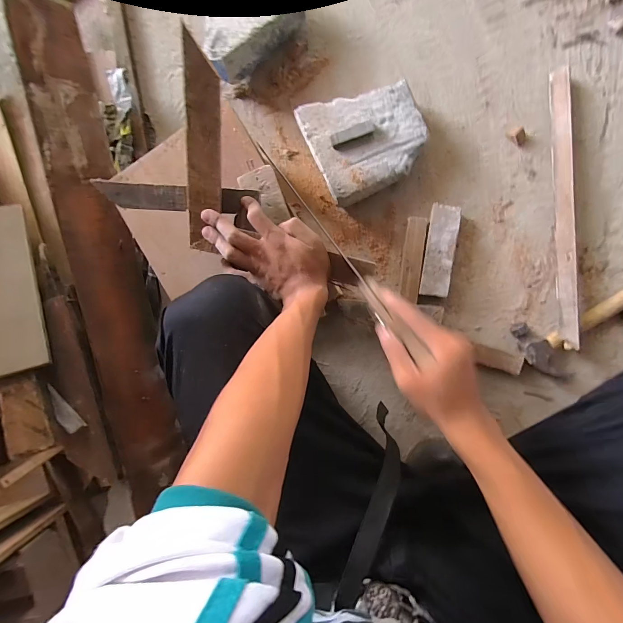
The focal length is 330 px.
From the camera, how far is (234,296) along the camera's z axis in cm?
34.4

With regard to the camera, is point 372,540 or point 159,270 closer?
point 372,540

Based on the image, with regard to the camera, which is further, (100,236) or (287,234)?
(100,236)

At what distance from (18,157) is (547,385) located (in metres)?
1.216

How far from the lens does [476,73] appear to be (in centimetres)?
61.9

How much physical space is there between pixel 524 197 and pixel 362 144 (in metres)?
0.327

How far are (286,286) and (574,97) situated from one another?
648 millimetres

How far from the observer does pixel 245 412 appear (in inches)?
8.15

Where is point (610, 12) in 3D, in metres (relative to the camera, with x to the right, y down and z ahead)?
(0.536, -0.536, 0.589)

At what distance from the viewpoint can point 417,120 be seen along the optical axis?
23.05 inches

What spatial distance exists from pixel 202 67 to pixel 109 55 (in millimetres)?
575

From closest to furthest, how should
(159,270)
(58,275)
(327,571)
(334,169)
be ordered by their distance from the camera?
(327,571) < (159,270) < (334,169) < (58,275)

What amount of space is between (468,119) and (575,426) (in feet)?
1.831

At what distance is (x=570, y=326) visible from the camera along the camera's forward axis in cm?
58.6

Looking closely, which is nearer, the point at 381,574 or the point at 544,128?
the point at 381,574

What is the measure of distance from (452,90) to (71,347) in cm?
88.5

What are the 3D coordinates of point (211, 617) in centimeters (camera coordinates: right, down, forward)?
(-3.7, 11.2, 12.0)

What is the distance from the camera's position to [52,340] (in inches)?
24.12

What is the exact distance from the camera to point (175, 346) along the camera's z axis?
0.340m

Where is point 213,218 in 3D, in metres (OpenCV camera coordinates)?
(-0.119, -0.113, 0.397)

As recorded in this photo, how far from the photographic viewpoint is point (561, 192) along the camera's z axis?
0.591 metres

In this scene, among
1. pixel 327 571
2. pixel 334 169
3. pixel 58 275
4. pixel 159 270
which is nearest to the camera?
pixel 327 571

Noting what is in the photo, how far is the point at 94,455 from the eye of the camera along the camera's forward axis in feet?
2.064
